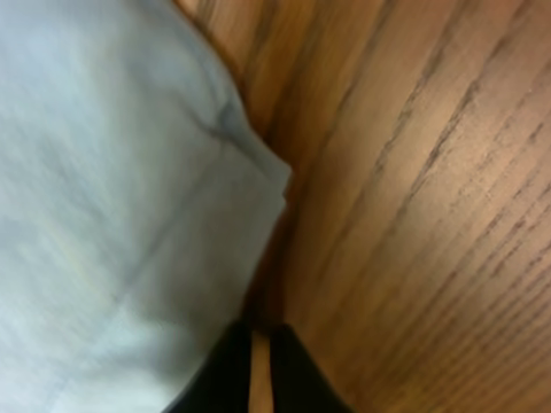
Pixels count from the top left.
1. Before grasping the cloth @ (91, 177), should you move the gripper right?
no
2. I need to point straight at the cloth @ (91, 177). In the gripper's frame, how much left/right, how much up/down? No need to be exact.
37 mm left / 43 mm up
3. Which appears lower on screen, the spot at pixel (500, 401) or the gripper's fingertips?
the spot at pixel (500, 401)
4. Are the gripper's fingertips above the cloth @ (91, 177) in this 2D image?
no
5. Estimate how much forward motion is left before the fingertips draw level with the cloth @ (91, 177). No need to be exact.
about 5 mm
